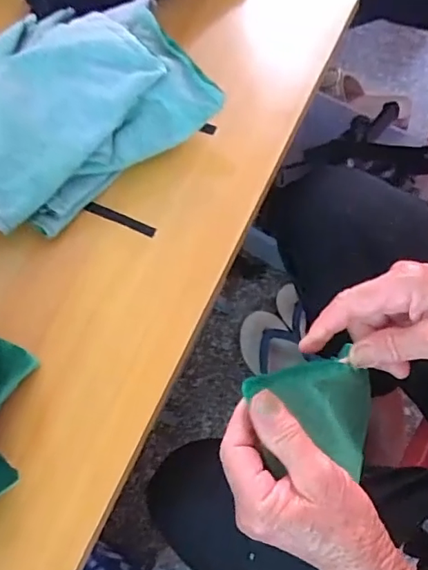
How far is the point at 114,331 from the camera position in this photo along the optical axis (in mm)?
424

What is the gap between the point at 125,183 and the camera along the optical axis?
1.589 ft

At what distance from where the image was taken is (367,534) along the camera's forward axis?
0.274m

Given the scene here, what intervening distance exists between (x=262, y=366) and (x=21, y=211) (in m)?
0.516

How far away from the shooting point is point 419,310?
0.324 metres

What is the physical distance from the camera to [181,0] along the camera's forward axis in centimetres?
59.6

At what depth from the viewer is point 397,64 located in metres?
1.111

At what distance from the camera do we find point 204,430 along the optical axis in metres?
0.855

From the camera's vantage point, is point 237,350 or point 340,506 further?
point 237,350

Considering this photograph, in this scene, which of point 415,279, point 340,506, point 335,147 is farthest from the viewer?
point 335,147

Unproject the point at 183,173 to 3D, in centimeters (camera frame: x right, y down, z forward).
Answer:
(-2.4, -9.6, 48.9)

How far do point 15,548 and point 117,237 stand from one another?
0.821 ft

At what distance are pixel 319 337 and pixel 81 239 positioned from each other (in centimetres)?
22.5

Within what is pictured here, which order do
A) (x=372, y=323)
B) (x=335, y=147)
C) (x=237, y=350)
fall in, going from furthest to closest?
(x=237, y=350), (x=335, y=147), (x=372, y=323)

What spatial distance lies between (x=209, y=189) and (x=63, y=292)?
0.154 meters

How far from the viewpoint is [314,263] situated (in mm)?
565

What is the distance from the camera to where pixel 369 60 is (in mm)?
1119

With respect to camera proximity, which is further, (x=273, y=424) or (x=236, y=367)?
(x=236, y=367)

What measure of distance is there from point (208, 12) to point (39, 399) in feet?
1.454

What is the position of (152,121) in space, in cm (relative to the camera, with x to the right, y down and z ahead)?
(-4.7, -12.9, 45.4)

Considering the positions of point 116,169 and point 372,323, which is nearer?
point 372,323

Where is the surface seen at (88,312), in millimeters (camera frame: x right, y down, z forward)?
(-98, 25, 427)

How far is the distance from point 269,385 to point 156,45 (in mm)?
301
